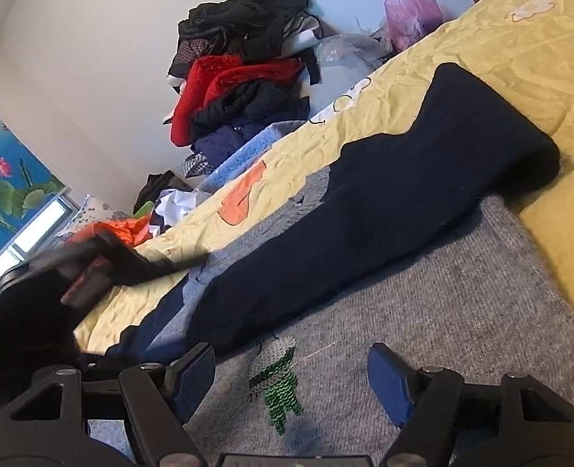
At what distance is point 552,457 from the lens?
0.046m

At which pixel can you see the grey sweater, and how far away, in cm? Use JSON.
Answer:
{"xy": [429, 297], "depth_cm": 15.3}

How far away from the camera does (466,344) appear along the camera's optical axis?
0.403ft

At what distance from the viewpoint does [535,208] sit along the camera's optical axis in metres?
0.142

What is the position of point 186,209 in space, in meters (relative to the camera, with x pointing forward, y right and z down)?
(0.858, -0.228, -0.057)

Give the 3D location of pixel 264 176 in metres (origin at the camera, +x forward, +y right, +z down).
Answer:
(0.521, -0.031, -0.077)

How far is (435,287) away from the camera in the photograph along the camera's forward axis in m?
0.155

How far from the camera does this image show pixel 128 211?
8.985ft

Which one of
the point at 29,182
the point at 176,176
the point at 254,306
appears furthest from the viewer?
the point at 176,176

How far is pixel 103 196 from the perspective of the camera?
2.639 m

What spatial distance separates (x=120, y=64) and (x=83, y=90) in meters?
0.424

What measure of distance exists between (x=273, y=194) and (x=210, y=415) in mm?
278

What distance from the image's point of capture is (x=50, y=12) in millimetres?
2120

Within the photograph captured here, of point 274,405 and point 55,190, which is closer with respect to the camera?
point 274,405

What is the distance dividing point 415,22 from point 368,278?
1807 millimetres

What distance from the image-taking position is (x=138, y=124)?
2602 mm

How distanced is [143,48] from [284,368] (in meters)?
2.605

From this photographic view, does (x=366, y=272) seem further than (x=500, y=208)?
Yes
